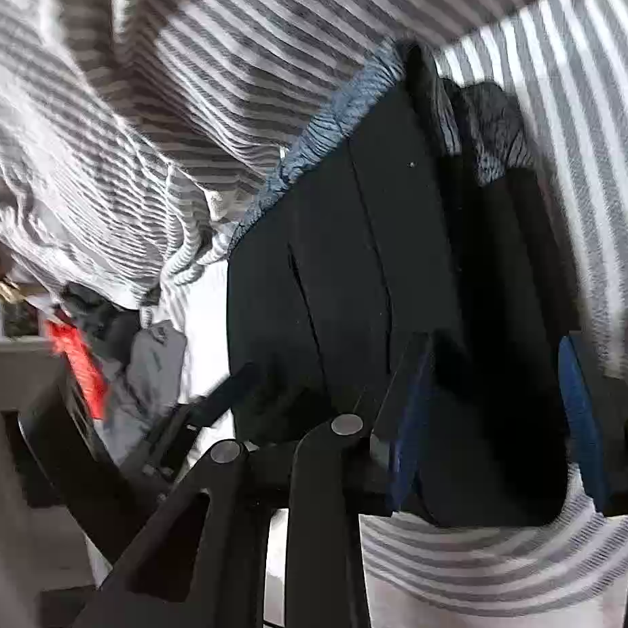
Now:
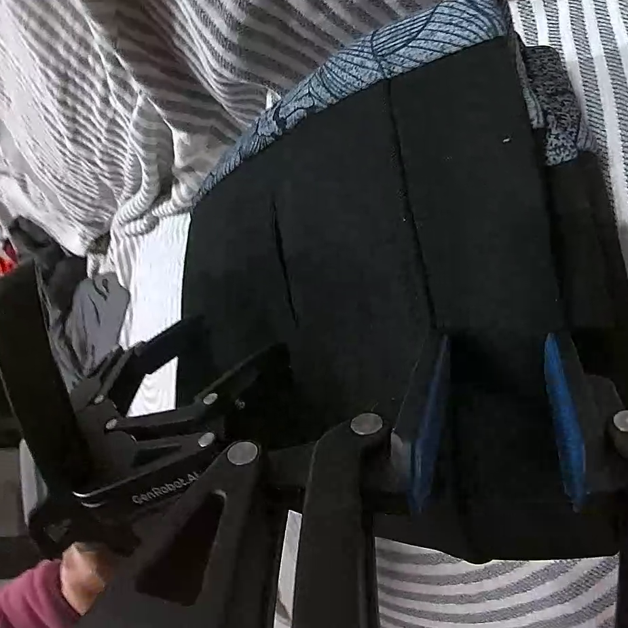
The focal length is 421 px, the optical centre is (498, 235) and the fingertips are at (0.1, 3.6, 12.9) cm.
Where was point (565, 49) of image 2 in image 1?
[514, 75]
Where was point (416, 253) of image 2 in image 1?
[381, 275]
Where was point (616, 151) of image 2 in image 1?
[563, 158]
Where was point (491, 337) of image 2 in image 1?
[456, 337]
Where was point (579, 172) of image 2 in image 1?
[507, 187]
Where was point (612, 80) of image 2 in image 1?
[554, 95]
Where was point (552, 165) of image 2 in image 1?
[483, 186]
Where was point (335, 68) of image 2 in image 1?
[313, 132]
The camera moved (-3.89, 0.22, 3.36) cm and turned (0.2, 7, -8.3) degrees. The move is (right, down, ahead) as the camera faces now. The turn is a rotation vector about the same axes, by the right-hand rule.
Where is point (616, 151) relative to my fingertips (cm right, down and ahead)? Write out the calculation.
Same point in image 1: (563, 158)
Lens distortion: small
With the camera's turn undone = (563, 158) rotated by (-0.2, -7, 8.3) degrees = (521, 167)
Disparity in x = 521 - 616 = -95 px
Pixels from centre = 521 - 498 = 23 px
Depth = (focal length × move right - pixels from centre × move ahead) / disparity = (421 × (-3.89) - 23 × 3.36) / (-95) = (-1637.69 - 77.28) / (-95) = -1714.97 / (-95) = 18.1 cm
Right of the camera ≈ 5.3 cm
Down from the camera ≈ -3.7 cm
Offset = (right, down, depth) - fingertips = (5.3, -3.7, 18.1) - (0.1, 3.6, 12.9) = (5.2, -7.3, 5.2) cm
Between the fingers? no
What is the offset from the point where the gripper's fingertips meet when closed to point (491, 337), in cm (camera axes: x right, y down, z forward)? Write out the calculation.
Same point in image 1: (456, 337)
Lens distortion: small
With the camera's turn undone = (456, 337) rotated by (-0.2, -7, 8.3) degrees = (388, 330)
Disparity in x = 388 - 491 = -103 px
Pixels from centre = 388 - 498 = -110 px
Depth = (focal length × move right - pixels from centre × move ahead) / disparity = (421 × (-3.89) - (-110) × 3.36) / (-103) = (-1637.69 - (-369.6)) / (-103) = -1268.09 / (-103) = 12.3 cm
Right of the camera = (x - centre x) × depth / focal length = (491 - 498) × 12.3 / 421 = -0.2 cm
Down from the camera = (y - centre y) × depth / focal length = (337 - 235) × 12.3 / 421 = 3.0 cm
Offset = (right, down, depth) - fingertips = (-0.2, 3.0, 12.3) - (0.1, 3.6, 12.9) = (-0.3, -0.6, -0.6) cm
Between the fingers? yes
